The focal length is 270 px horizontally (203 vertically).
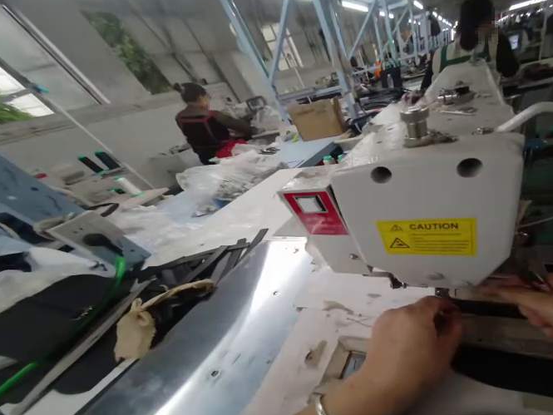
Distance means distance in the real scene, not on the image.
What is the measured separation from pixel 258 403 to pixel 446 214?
0.319 m

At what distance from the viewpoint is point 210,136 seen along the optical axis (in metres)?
2.792

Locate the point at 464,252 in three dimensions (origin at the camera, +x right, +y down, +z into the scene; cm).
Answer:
(12.2, 3.7, 14.6)

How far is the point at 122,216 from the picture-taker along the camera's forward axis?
125.6cm

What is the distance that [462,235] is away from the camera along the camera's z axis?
139 millimetres

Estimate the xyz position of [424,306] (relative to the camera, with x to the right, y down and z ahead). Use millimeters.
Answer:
(128, 116, 197)

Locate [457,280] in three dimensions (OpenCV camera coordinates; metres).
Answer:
(0.140, 0.074, 0.172)

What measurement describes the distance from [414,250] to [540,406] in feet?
0.672

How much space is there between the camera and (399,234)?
0.545 ft

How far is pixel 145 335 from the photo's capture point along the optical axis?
43.1 centimetres

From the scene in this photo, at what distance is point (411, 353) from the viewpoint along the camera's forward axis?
17.1cm

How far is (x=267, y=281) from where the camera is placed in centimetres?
194.0

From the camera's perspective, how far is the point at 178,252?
0.750m

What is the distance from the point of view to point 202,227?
850mm
